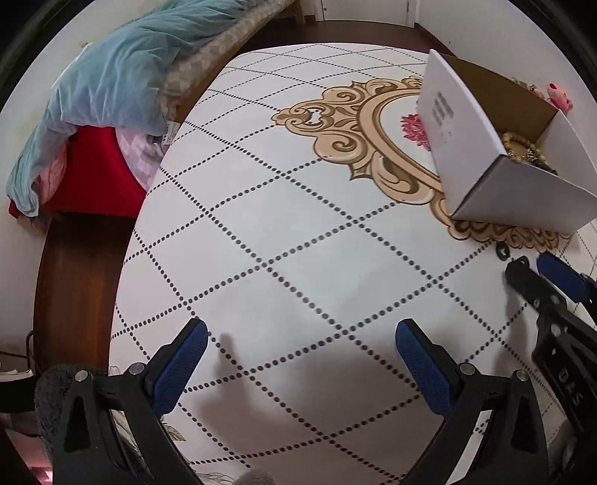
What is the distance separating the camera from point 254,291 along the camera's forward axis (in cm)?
13.5

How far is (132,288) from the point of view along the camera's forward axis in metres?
0.15

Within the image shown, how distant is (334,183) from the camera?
5.95 inches

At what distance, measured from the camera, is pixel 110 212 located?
50.7 cm

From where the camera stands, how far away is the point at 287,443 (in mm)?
102

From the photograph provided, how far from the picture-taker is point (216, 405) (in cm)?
11.4

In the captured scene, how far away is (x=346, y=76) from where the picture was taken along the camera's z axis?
0.20m

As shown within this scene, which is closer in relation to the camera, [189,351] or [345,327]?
[189,351]

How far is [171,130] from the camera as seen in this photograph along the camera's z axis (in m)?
0.30

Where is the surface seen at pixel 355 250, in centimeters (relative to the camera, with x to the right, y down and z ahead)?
(3.3, -0.1, 13.4)

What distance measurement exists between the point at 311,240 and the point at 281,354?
7.0cm

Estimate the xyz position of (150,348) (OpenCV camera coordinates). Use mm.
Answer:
(-110, 70, 131)

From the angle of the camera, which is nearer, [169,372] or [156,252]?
[169,372]

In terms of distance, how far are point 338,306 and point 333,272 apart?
2.0cm

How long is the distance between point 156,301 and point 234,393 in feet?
0.28

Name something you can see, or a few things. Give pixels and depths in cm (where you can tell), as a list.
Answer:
- teal blanket (112, 82)
- tablecloth (284, 261): 13.8 cm

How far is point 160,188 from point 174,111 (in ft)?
0.92

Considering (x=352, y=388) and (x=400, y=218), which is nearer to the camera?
(x=352, y=388)
